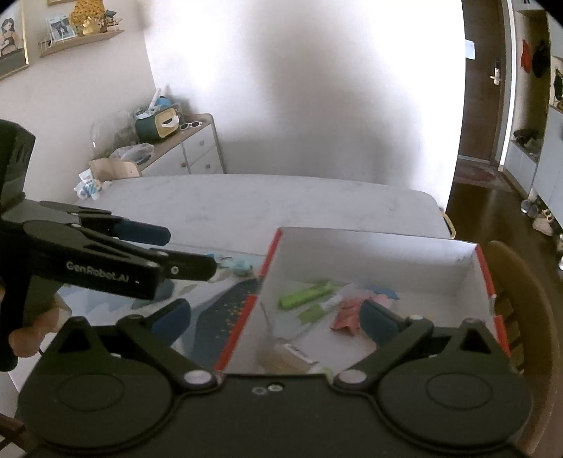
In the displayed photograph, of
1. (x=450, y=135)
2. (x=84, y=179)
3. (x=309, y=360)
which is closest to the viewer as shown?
(x=309, y=360)

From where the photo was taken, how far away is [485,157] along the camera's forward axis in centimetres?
211.3

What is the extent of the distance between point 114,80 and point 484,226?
2.50m

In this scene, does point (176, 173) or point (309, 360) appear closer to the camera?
point (309, 360)

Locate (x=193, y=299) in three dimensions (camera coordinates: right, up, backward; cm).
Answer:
(-13.6, -9.8, -40.3)

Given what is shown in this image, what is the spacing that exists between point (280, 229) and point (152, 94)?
138.0 centimetres

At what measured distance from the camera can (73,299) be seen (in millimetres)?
430

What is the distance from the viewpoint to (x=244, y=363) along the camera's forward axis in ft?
0.79

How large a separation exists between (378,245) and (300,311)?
0.458ft

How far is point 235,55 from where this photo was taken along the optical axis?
101.6cm

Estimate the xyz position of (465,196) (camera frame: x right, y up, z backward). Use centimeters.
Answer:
(159.9, 36.3, -177.4)

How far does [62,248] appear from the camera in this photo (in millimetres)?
82

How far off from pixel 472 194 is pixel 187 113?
7.480 feet

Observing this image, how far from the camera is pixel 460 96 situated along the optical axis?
2.687ft

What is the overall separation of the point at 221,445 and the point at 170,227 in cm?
59.0

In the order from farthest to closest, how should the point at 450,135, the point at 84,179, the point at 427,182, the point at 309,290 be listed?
the point at 427,182
the point at 450,135
the point at 84,179
the point at 309,290

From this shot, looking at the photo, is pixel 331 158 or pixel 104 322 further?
pixel 331 158

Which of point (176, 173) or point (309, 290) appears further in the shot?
point (176, 173)

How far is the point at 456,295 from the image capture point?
32.0cm

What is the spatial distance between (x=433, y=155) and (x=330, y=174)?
1.792ft

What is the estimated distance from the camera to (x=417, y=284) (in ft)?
1.10

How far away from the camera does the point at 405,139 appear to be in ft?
3.47

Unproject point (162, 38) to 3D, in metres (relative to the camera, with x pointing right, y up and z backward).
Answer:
(-0.618, 1.085, -1.002)
